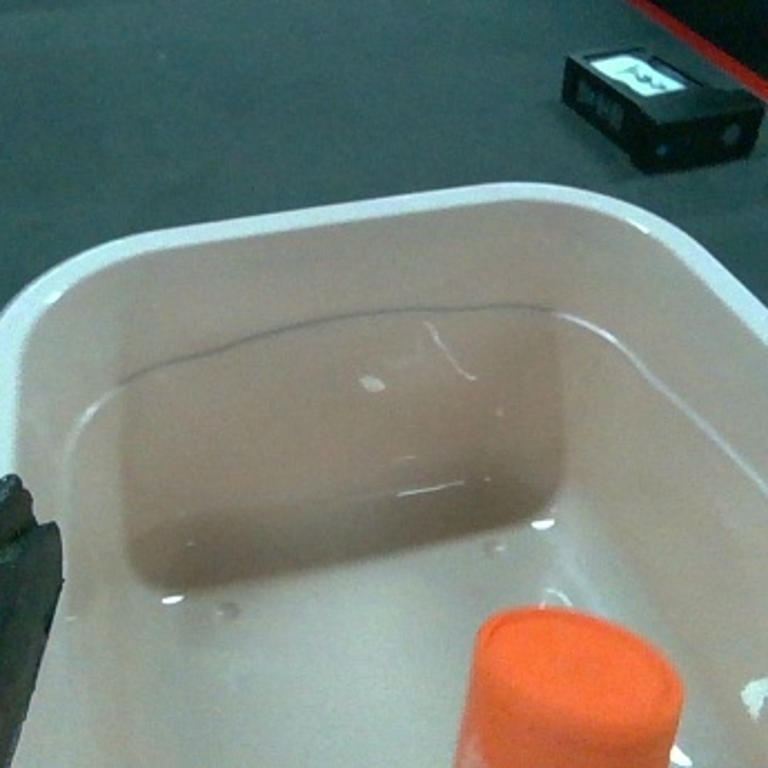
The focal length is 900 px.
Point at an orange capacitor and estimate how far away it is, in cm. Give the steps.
Position in the image: (557, 720)
Endpoints: (465, 710), (670, 749)
Apparent size = √((670 - 465)² + (749 - 710)²) = 209 px
Real size ≈ 4.7 cm
Distance from the camera = focal length · real size / apparent size = 900 · 4.7 / 209 = 20.2 cm
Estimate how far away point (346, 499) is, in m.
0.38
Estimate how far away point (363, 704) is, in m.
0.32
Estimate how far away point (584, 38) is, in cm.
86.0
